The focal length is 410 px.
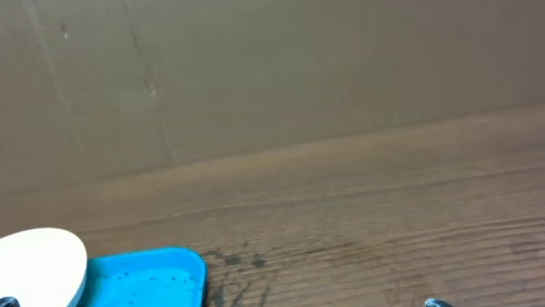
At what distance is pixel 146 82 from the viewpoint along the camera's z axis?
583 millimetres

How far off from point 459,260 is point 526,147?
8.65 inches

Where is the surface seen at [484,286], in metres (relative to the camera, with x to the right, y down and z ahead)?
(0.158, 0.101, 0.327)

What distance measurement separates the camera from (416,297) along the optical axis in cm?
32.5

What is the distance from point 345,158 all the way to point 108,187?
0.355 m

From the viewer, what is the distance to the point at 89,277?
0.401 metres

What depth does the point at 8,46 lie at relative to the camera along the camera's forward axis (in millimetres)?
556

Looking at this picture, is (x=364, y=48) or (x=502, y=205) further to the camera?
(x=364, y=48)

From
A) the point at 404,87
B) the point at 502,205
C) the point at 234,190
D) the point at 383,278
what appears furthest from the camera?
the point at 404,87

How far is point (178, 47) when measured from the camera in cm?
56.5

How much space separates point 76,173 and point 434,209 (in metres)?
0.527

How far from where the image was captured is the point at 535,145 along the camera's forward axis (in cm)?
50.1

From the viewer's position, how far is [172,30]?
0.555 meters

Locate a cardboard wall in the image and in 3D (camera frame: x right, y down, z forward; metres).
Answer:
(196, 58), at (-0.108, -0.133, 0.572)

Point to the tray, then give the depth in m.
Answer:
(146, 298), 0.362 m

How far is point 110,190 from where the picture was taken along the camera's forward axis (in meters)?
0.595

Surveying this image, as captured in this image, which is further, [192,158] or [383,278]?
[192,158]

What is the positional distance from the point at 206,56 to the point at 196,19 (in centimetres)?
5.0

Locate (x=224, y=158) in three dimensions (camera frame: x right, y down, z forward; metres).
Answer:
(-0.075, 0.008, 0.623)
